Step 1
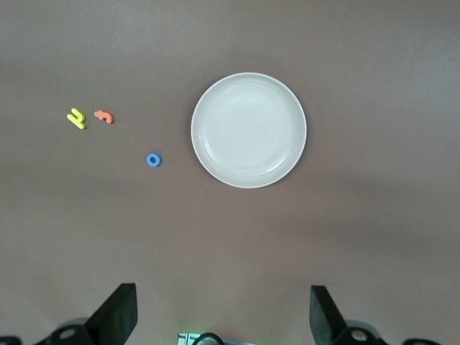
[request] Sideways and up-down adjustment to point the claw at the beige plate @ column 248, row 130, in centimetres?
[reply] Right: 2.0 cm; up: 11.3 cm.
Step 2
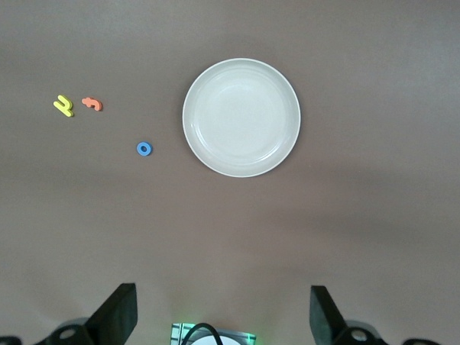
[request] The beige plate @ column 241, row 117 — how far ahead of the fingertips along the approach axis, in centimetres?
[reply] 37.1 cm.
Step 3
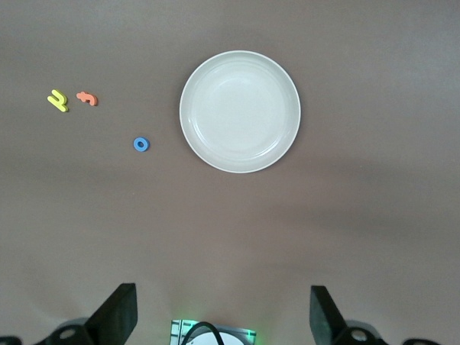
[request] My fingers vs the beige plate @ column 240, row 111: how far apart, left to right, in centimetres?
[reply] Right: 0.5 cm.
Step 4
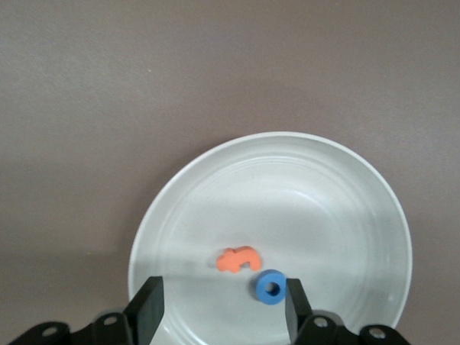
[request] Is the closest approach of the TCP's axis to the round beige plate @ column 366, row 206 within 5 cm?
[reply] Nope.
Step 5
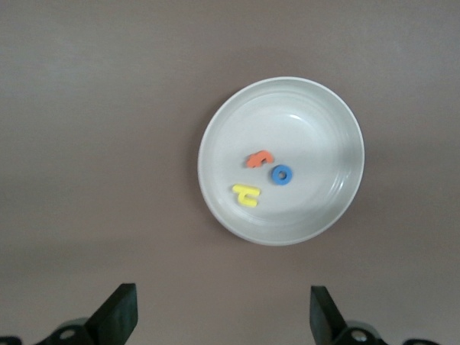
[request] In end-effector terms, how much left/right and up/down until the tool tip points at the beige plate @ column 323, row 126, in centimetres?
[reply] Right: 10.7 cm; up: 10.7 cm.
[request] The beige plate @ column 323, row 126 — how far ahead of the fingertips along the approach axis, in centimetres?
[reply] 20.7 cm.
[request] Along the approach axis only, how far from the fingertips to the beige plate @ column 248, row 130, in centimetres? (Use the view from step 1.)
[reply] 38.0 cm.
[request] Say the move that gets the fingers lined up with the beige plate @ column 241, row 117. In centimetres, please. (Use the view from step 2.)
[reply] Right: 0.8 cm; up: 13.5 cm.
